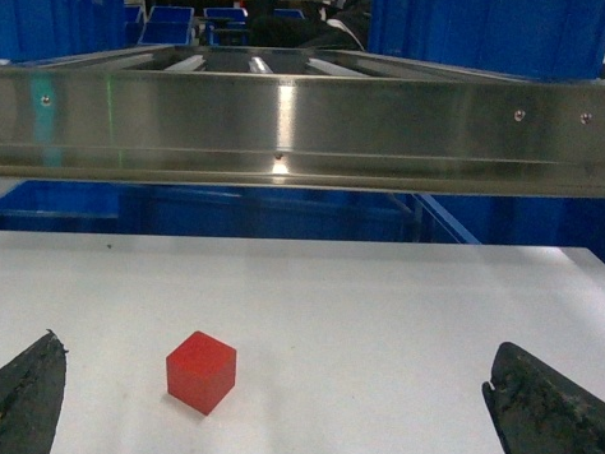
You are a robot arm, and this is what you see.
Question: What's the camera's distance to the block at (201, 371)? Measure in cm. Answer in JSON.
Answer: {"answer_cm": 33.4}

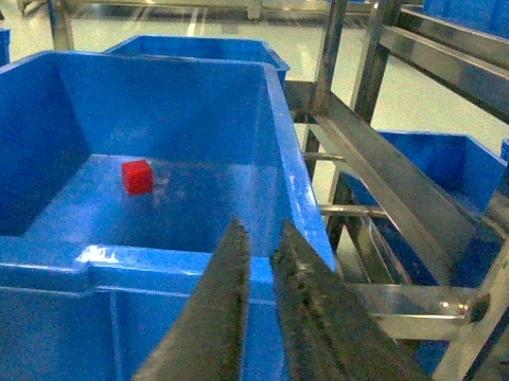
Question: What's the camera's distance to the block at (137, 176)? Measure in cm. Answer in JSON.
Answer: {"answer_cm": 58.2}

